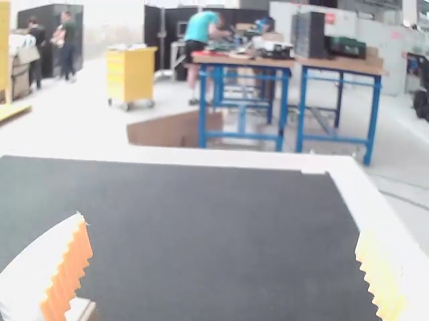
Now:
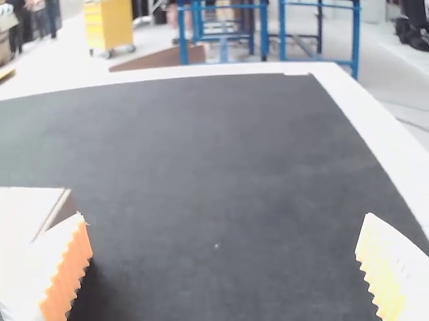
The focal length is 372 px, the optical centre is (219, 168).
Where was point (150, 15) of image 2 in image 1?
[172, 70]
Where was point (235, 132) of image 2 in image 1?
[247, 239]
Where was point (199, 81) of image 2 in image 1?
[216, 172]
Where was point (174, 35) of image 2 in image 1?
[194, 95]
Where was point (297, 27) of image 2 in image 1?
[317, 97]
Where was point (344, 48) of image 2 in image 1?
[361, 122]
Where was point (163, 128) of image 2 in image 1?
[178, 226]
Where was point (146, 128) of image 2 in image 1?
[161, 223]
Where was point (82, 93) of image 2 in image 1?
[100, 167]
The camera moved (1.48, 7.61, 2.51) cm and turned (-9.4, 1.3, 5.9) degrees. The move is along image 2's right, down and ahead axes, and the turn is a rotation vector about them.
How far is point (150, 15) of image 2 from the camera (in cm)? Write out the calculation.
In image 1: (172, 70)
Lens distortion: too large to triangulate
Depth by eye ≈ 717.9 cm
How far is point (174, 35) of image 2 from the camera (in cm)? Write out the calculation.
In image 1: (194, 95)
Lens distortion: too large to triangulate
Depth by eye ≈ 598.2 cm
